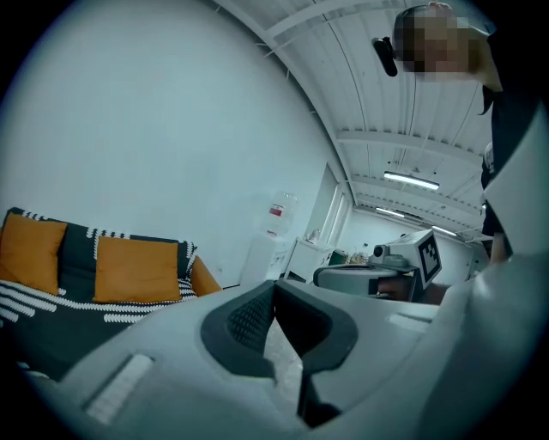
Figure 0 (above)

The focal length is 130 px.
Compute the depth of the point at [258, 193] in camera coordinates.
Around 1.29 m
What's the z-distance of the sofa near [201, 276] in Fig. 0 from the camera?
Around 0.75 m
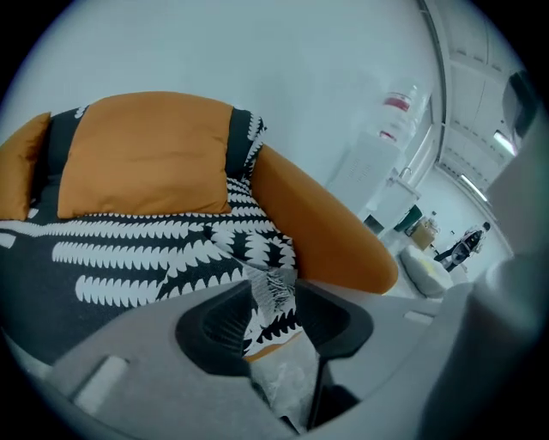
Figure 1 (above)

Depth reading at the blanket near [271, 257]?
Around 0.23 m
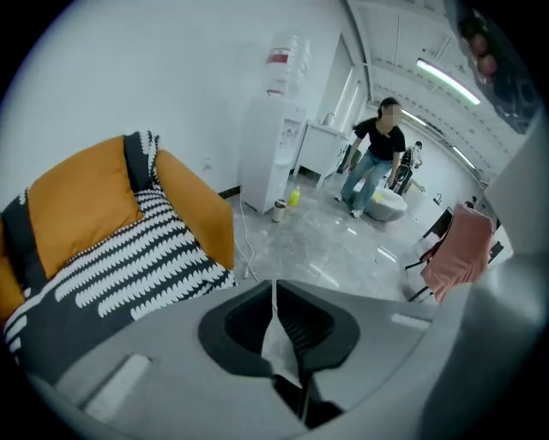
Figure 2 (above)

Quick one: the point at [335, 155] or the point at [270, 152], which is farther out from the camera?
The point at [335, 155]
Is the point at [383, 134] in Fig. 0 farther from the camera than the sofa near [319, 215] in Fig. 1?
Yes
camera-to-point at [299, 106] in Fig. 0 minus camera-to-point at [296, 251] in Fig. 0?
Around -0.70 m
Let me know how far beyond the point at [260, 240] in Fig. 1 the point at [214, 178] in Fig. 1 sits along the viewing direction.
Around 0.06 m
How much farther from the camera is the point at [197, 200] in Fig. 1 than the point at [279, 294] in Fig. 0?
0.19 m
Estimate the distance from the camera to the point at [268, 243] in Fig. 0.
Around 1.18 m
